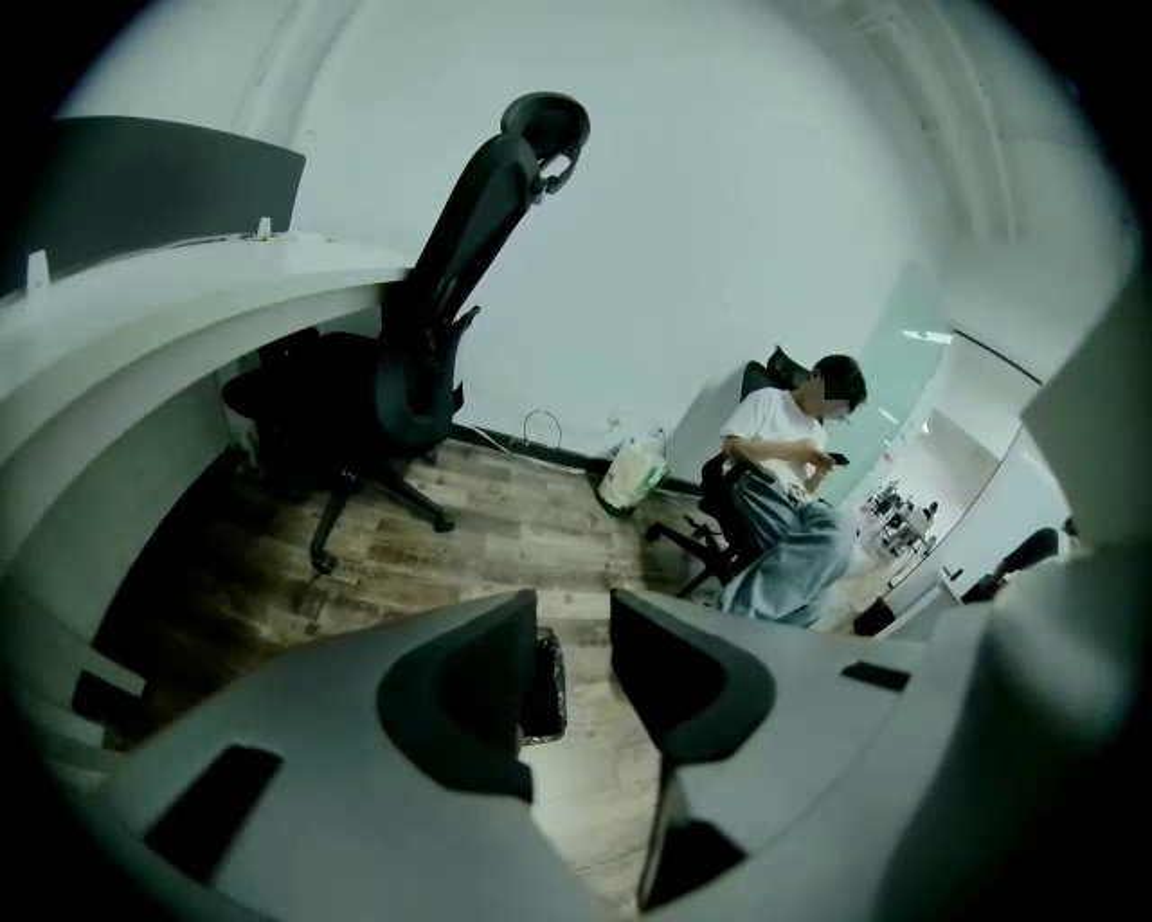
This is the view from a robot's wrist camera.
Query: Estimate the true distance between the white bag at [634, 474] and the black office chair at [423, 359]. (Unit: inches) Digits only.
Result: 37.5
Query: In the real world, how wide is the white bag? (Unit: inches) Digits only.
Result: 9.0
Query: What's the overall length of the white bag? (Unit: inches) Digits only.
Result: 14.0
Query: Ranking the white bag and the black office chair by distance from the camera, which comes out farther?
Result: white bag
